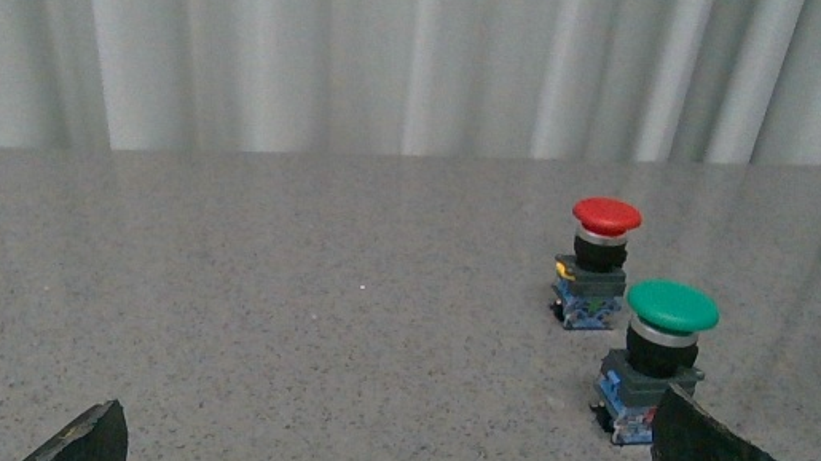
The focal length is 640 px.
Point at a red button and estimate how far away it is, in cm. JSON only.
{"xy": [601, 216], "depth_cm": 36.8}
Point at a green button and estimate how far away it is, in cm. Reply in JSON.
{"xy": [668, 305], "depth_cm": 28.3}
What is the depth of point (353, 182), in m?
0.63
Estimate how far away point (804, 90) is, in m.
0.65
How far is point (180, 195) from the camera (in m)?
0.60
